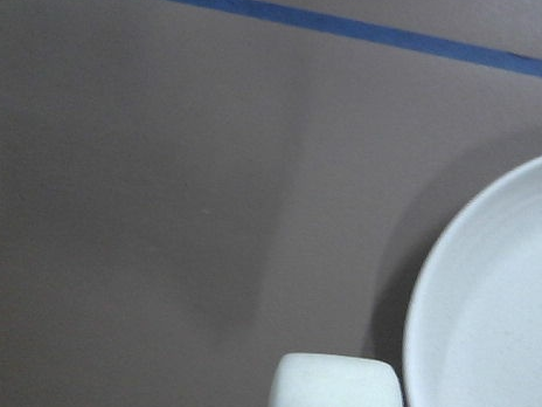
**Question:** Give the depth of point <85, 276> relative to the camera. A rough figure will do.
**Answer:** 284 millimetres

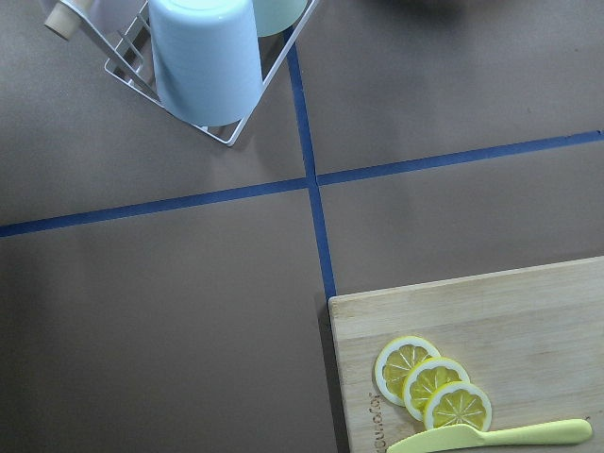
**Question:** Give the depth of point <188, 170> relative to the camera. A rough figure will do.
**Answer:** 401 millimetres

